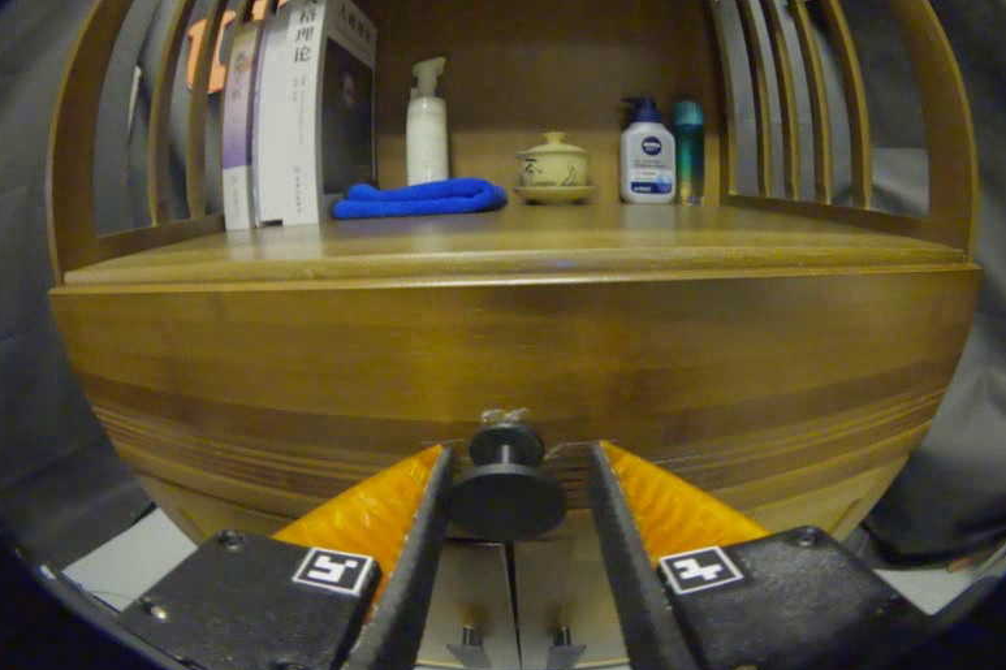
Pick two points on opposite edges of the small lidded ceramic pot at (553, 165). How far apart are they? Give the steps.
Actual span ≈ 6.9 cm
Opposite edges: (520, 169), (589, 166)
Span in pixels = √((589 - 520)² + (169 - 166)²) = 69 px
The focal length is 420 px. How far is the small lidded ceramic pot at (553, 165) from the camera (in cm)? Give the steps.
Depth = focal length × actual span / span in pixels = 420 × 6.9 / 69 = 42.0 cm
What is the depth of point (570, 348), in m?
0.13
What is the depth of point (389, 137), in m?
0.46
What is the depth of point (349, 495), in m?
0.10
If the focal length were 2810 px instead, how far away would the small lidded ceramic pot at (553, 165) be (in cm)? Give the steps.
Depth = focal length × actual span / span in pixels = 2810 × 6.9 / 69 = 281.0 cm
